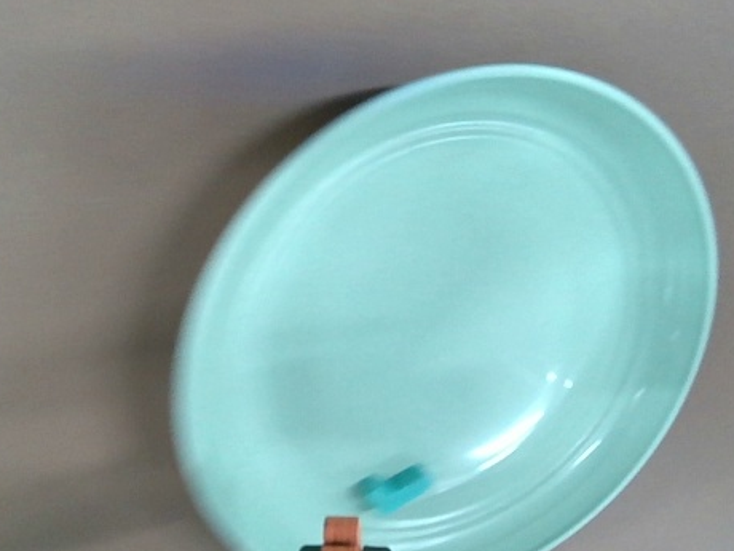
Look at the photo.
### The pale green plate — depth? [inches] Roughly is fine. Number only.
9

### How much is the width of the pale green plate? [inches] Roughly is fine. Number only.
8

